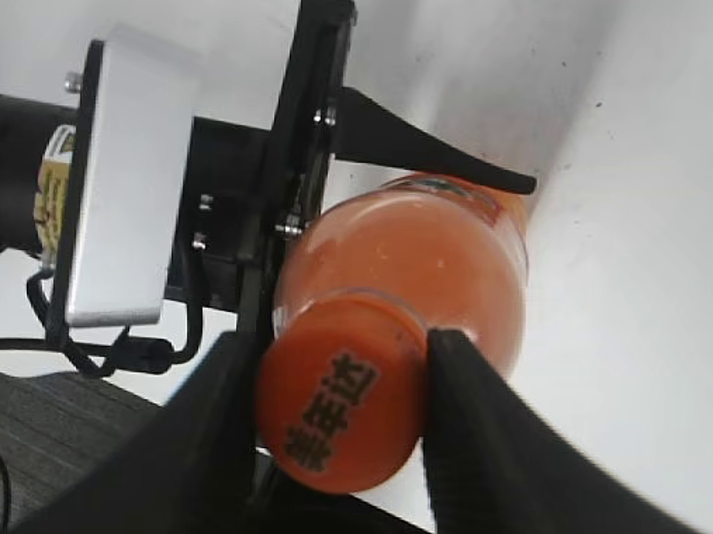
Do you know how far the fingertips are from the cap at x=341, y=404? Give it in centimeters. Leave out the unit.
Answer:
1.6
